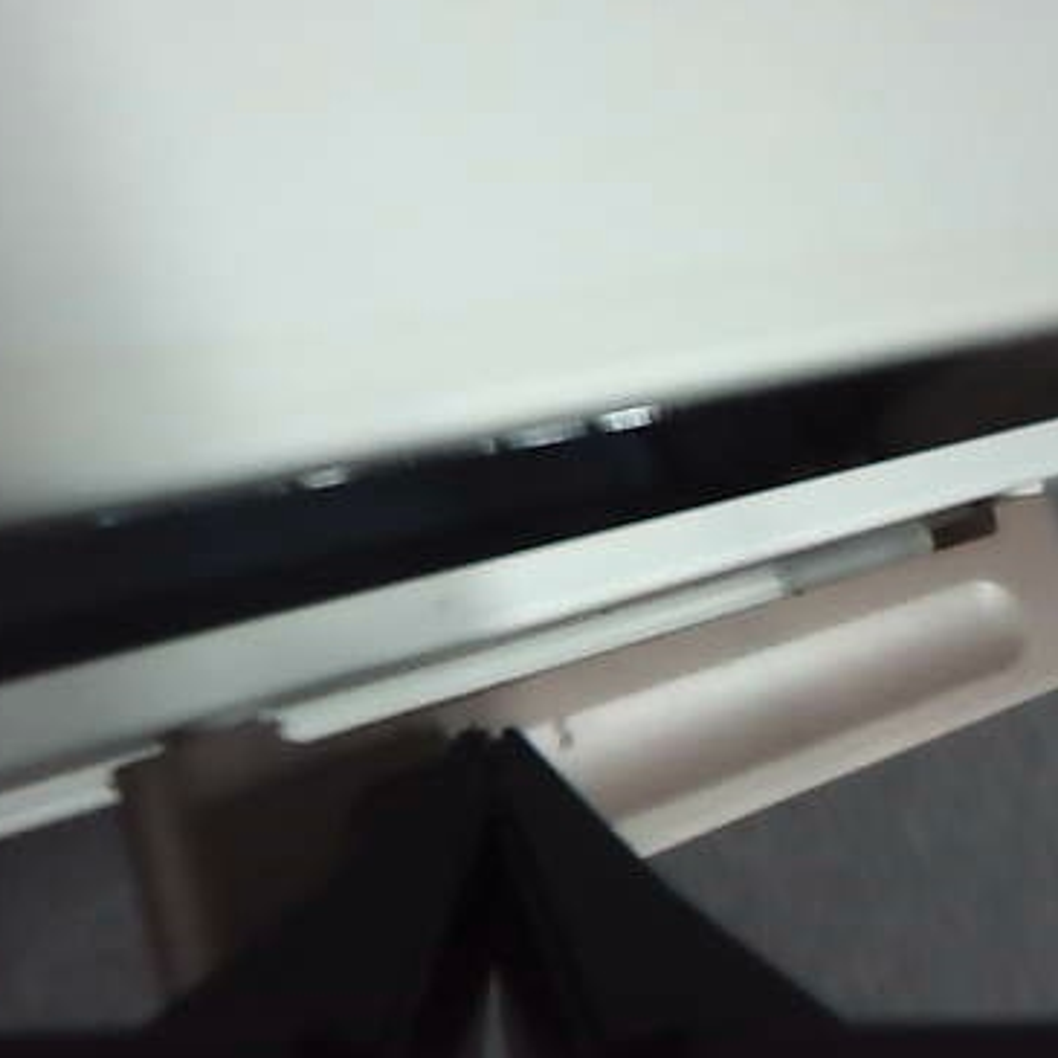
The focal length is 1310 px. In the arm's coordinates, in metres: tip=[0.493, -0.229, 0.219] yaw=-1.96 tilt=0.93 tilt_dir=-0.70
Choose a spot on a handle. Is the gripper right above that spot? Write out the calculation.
Handle: pixel (815, 685)
Spot straight below the gripper: (498, 825)
Offset right in the picture ~ 0.038 m
Offset up in the picture ~ 0.020 m
Picture right, in the arm's axes = (cos(yaw), sin(yaw)) = (cos(-1.96), sin(-1.96)) = (-0.379, -0.925)
Picture up, in the arm's axes = (-sin(yaw), cos(yaw)) = (0.925, -0.379)
Move = offset right * picture right + offset up * picture up = 0.038 * (-0.379, -0.925) + 0.020 * (0.925, -0.379) = (0.004, -0.043) m
Target = tip + move = (0.493, -0.229) + (0.004, -0.043) = (0.497, -0.272) m
Distance to move = sqrt(0.004**2 + (-0.043)**2) = 0.043 m
Lined up (within 0.02 m)? 0.043 >= 0.02, so no
